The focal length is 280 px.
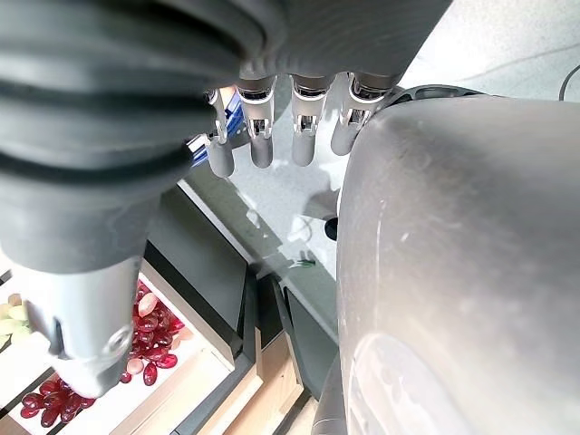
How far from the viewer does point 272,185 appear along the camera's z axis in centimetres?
74.7

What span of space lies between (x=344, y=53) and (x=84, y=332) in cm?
9.7

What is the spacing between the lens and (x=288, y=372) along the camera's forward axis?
457 mm

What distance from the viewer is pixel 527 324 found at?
0.222ft

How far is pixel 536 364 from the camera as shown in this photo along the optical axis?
0.06 meters

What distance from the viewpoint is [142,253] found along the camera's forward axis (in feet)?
0.22

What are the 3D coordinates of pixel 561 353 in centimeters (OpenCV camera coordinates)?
(6.1, 2.6, 6.1)

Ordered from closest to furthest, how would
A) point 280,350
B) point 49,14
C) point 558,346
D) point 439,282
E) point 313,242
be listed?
point 49,14
point 558,346
point 439,282
point 280,350
point 313,242

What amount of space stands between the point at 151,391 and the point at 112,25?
0.55 m

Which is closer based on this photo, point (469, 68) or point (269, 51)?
point (269, 51)

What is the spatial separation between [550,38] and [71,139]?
79.6 cm

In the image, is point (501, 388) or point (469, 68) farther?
point (469, 68)

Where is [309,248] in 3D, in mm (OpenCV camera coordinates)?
(90, 45, 799)

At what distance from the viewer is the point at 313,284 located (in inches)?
33.18

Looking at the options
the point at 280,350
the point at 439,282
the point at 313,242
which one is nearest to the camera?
the point at 439,282

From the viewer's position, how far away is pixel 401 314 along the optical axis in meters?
0.10

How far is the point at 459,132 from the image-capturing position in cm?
11.8

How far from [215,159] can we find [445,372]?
0.14m

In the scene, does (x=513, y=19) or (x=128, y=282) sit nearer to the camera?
(x=128, y=282)

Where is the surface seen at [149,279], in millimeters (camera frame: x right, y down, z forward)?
(-163, 60, 366)

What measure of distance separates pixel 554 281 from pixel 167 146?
9.3 cm

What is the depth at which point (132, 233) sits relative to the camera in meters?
0.06

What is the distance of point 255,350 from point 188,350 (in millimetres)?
113
